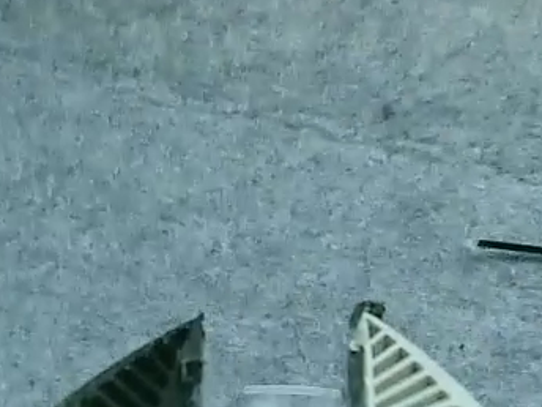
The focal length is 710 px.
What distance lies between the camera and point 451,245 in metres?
0.244

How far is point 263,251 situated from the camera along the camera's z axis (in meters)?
0.266

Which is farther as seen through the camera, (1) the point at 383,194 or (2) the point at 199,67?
(2) the point at 199,67

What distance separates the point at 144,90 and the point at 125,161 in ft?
0.100

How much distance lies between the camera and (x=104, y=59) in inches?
11.90

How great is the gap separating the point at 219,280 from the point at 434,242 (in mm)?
81

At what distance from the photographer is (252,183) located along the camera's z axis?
0.891 ft

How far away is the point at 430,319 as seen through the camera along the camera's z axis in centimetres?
24.3

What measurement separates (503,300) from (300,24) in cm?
12.4

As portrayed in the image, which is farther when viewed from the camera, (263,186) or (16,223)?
(16,223)

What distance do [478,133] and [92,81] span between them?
160mm

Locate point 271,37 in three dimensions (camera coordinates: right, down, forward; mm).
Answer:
(0, -64, 277)

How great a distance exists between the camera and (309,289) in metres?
0.258

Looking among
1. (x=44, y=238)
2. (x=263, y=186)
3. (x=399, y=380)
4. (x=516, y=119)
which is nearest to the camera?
(x=399, y=380)

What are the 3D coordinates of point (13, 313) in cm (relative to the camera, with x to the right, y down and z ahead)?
(-11.2, 4.7, 30.1)

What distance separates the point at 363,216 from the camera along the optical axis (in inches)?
10.05

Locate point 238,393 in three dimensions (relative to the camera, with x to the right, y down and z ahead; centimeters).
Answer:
(-1.2, 7.1, 26.2)

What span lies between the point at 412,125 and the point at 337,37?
4.5 cm

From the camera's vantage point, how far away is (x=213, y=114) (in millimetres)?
281

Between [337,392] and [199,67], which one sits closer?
[337,392]

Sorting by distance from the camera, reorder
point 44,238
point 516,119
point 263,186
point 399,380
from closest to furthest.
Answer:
point 399,380, point 516,119, point 263,186, point 44,238

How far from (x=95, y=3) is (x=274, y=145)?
10.8 cm

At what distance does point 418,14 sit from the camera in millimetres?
259
